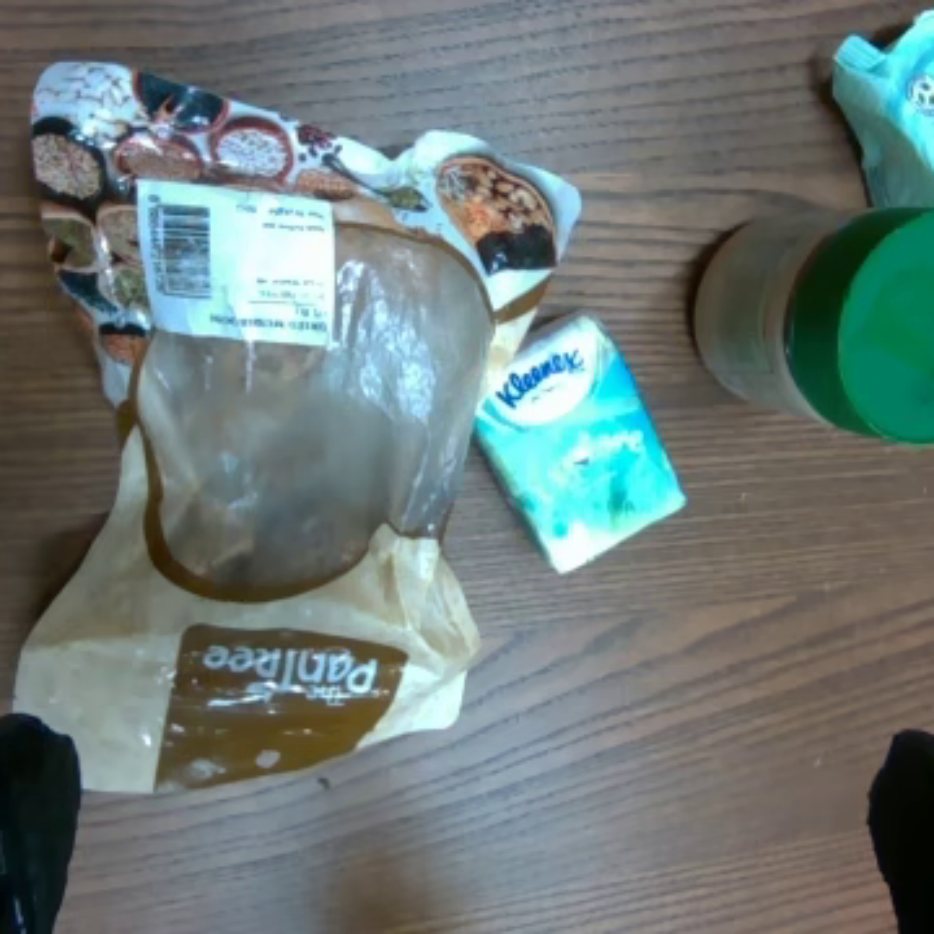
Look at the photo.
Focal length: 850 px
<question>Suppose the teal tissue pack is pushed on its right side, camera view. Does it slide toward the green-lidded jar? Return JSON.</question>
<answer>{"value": "no"}</answer>
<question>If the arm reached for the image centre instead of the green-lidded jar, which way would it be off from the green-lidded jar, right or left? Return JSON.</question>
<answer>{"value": "left"}</answer>
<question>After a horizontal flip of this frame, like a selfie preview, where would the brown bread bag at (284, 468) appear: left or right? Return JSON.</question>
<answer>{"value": "right"}</answer>
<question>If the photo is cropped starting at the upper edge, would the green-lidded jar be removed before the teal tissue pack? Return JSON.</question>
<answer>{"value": "yes"}</answer>
